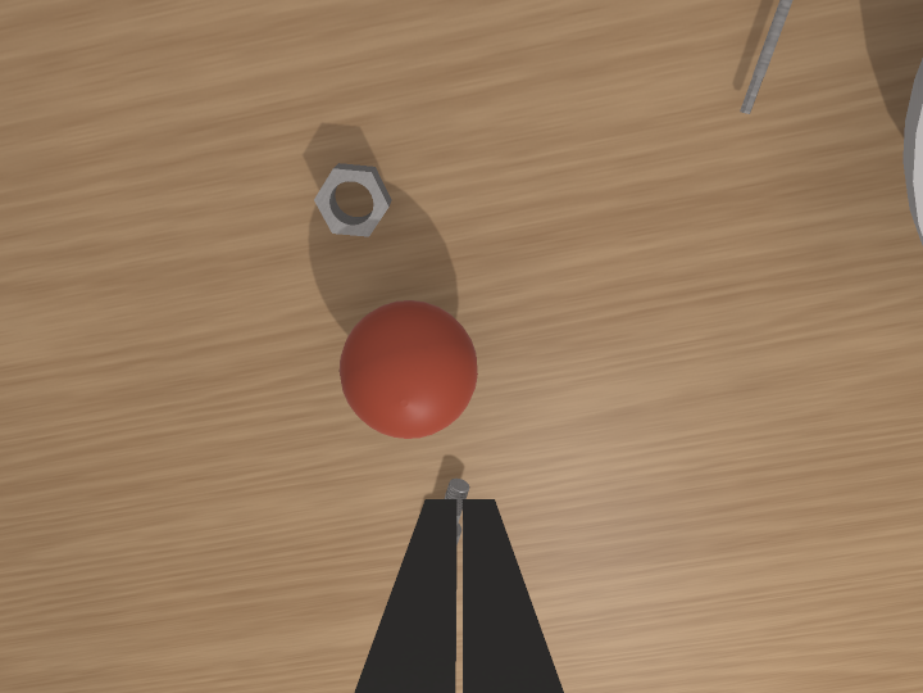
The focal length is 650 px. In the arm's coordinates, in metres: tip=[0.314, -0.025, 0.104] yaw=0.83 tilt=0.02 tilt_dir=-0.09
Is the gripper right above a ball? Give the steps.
Ball: at (408, 368)
Going straight down, the gripper lands at: (458, 362)
Error right in the image ≈ -0.014 m
Error up in the image ≈ 0.002 m
Image right, in the arm's axes = (cos(yaw), sin(yaw)) = (cos(0.83), sin(0.83)) = (0.675, 0.738)
Image up, in the arm's axes = (-sin(yaw), cos(yaw)) = (-0.738, 0.675)
Move = error right × image right + error up × image up = -0.014 × (0.675, 0.738) + 0.002 × (-0.738, 0.675) = (-0.011, -0.009) m
Target = tip + move = (0.314, -0.025) + (-0.011, -0.009) = (0.303, -0.034) m
Length of the move = √((-0.011)² + (-0.009)²) = 0.014 m
Lined up (within 0.02 m)? 0.014 < 0.02, so yes
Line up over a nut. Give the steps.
Nut: at (342, 218)
Going straight down, the gripper lands at: (458, 362)
Error right in the image ≈ -0.035 m
Error up in the image ≈ 0.036 m
Image right, in the arm's axes = (cos(yaw), sin(yaw)) = (cos(0.83), sin(0.83)) = (0.675, 0.738)
Image up, in the arm's axes = (-sin(yaw), cos(yaw)) = (-0.738, 0.675)
Move = error right × image right + error up × image up = -0.035 × (0.675, 0.738) + 0.036 × (-0.738, 0.675) = (-0.050, -0.002) m
Target = tip + move = (0.314, -0.025) + (-0.050, -0.002) = (0.264, -0.027) m
Length of the move = √((-0.050)² + (-0.002)²) = 0.050 m
Lined up before the move (within 0.02 m)? 0.050 ≥ 0.02, so no
